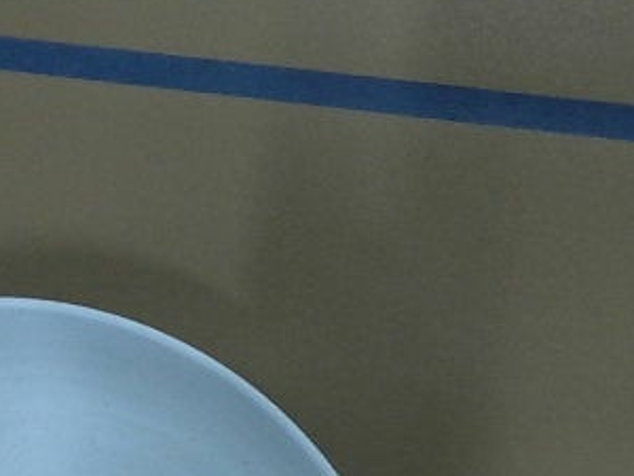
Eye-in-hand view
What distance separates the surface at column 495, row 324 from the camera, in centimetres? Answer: 27.7 cm
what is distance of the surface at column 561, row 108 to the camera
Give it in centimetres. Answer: 27.8 cm
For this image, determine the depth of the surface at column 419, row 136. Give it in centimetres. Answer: 28.4 cm
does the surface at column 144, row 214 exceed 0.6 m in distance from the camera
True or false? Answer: False
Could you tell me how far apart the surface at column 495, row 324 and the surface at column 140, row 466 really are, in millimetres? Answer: 111 mm
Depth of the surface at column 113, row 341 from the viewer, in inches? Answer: 10.8 in
